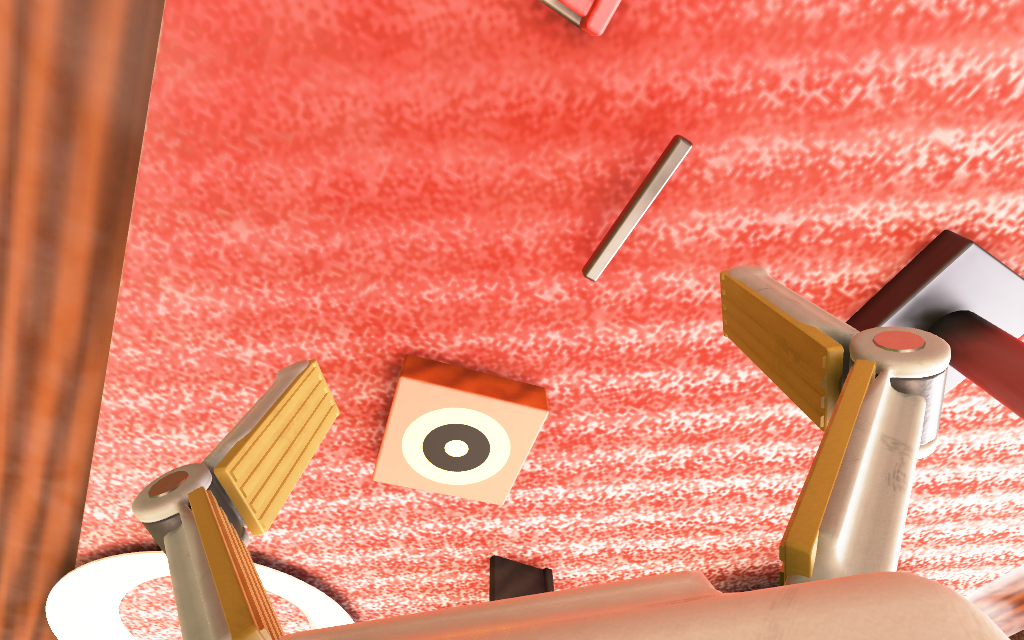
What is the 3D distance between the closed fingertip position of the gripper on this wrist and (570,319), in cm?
10.8

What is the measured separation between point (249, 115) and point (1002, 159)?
358 millimetres

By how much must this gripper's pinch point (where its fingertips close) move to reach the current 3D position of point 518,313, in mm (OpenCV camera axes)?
(2, -13, 99)

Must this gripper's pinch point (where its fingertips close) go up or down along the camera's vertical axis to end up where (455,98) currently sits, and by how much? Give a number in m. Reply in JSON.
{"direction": "up", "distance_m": 0.108}

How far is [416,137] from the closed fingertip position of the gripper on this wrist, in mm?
115

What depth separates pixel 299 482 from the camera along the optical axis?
13.35 inches

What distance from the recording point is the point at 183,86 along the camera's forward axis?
0.207 meters

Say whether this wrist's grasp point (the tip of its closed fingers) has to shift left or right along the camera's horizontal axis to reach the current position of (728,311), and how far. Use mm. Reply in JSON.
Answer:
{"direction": "right", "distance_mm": 71}

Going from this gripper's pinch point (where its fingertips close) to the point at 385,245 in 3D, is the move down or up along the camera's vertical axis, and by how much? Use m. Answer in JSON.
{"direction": "up", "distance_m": 0.048}

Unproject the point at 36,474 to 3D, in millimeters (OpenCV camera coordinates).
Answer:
(-337, 109, 338)

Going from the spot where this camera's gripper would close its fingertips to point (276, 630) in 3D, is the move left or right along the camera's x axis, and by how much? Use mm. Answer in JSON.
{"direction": "left", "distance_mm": 47}

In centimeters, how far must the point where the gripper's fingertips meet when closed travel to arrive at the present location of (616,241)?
8.3

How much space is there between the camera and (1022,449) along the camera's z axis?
1.128 ft

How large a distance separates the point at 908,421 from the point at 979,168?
0.232 m

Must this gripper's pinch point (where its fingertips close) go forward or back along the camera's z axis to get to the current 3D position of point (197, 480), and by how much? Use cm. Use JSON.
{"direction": "back", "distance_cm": 5.4}

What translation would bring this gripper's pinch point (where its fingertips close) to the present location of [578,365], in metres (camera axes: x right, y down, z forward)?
(0.039, 0.019, 0.120)

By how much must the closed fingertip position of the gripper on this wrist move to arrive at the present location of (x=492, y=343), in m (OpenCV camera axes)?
(-0.013, 0.005, 0.110)

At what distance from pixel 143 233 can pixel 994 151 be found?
0.421 meters

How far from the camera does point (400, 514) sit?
36.1 cm

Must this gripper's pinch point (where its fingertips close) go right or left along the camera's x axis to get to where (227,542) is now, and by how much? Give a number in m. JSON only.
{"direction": "left", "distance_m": 0.061}
